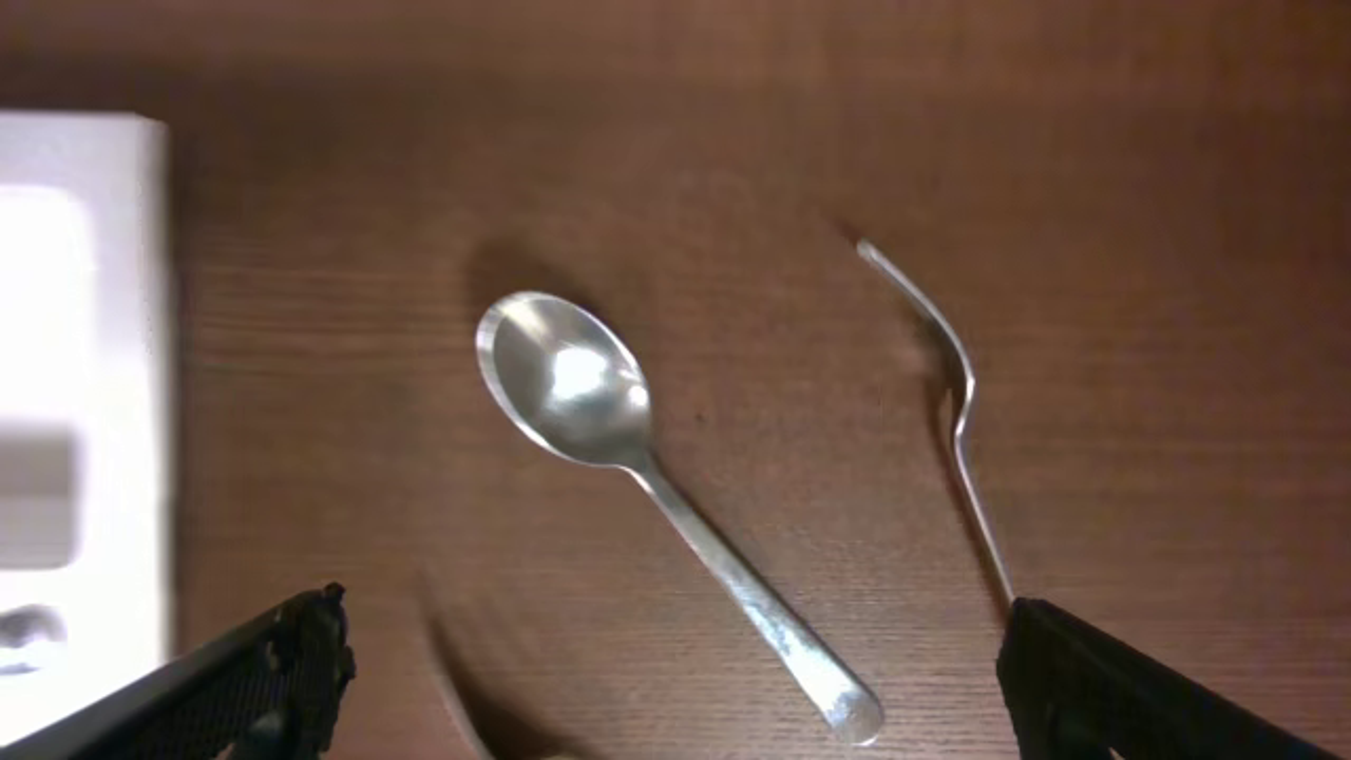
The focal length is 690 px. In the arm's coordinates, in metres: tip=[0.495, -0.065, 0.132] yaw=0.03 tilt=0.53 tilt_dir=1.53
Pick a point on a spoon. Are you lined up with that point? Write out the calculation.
Spoon: pixel (564, 378)
Where the gripper would land: (653, 521)
Offset right in the picture ≈ -0.030 m
Offset up in the picture ≈ 0.046 m
Picture right, in the arm's axes = (cos(yaw), sin(yaw)) = (cos(0.03), sin(0.03)) = (1.000, 0.030)
Picture up, in the arm's axes = (-sin(yaw), cos(yaw)) = (-0.030, 1.000)
Move = offset right × picture right + offset up × picture up = -0.030 × (1.000, 0.030) + 0.046 × (-0.030, 1.000) = (-0.031, 0.045) m
New position = tip + move = (0.495, -0.065) + (-0.031, 0.045) = (0.464, -0.020) m
Length of the move = √((-0.031)² + 0.045²) = 0.055 m
Lined up (within 0.02 m)? 0.055 ≥ 0.02, so no
